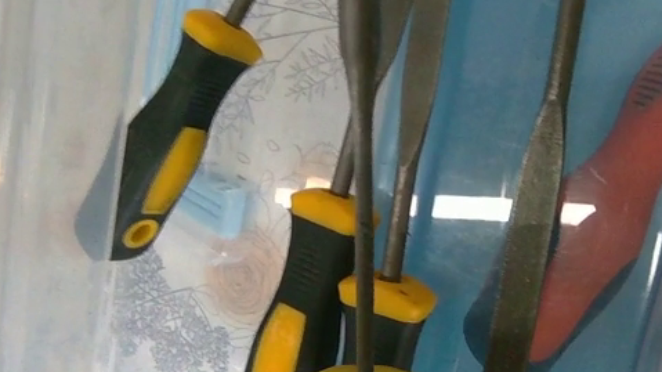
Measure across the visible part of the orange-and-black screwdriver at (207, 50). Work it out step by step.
Real span ≈ 1.4 cm
Edge pixels: (182, 37), (244, 70)
Apparent span = √((244 − 182)² + (70 − 37)²) = 70 px
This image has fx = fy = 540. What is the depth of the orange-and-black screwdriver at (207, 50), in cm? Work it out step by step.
Depth = focal length × real span / apparent span = 540 × 1.4 / 70 = 10.8 cm
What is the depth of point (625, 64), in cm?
15.1
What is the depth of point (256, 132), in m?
0.21
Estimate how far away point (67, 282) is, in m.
0.27
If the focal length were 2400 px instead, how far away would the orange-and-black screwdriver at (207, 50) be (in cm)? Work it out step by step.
Depth = focal length × real span / apparent span = 2400 × 1.4 / 70 = 48.0 cm
